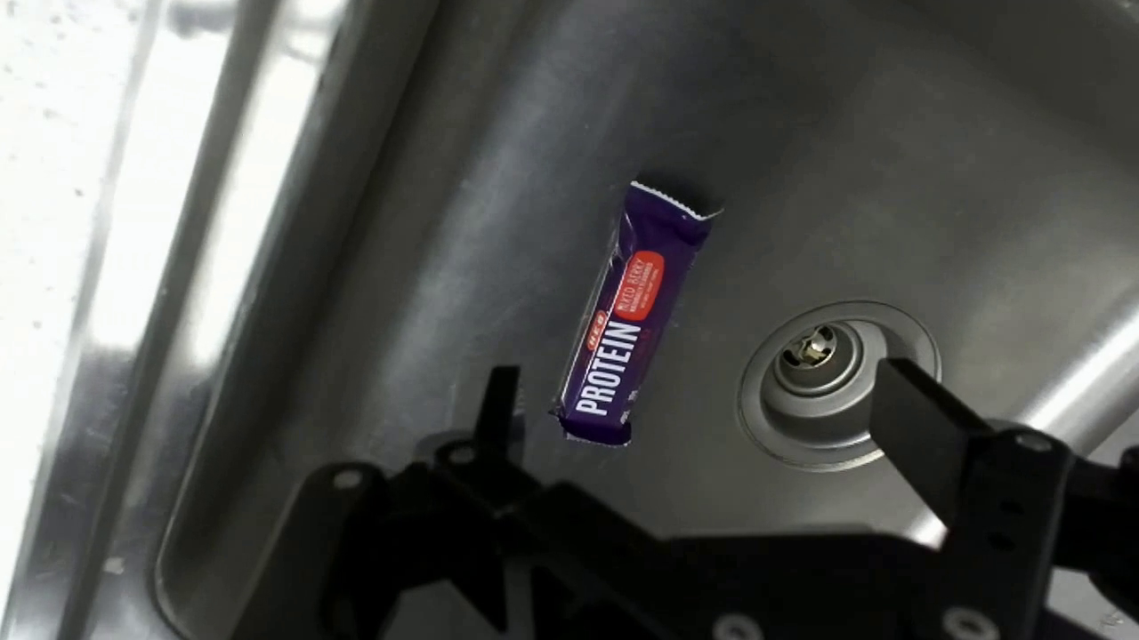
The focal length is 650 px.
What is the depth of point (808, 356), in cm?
38.0
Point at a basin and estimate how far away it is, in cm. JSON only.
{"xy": [908, 143], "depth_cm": 31.1}
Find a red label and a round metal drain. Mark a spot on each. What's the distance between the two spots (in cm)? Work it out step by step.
Red label: pixel (642, 276), depth ≈ 32.2 cm
Round metal drain: pixel (808, 376), depth ≈ 38.9 cm
Difference across the image ≈ 11.9 cm
Depth difference = 38.9 − 32.2 = 6.7 cm
Distance = √(difference across the image² + depth difference²) = √(11.9² + 6.7²) = 13.7 cm
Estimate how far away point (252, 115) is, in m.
0.159
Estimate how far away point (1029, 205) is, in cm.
32.8
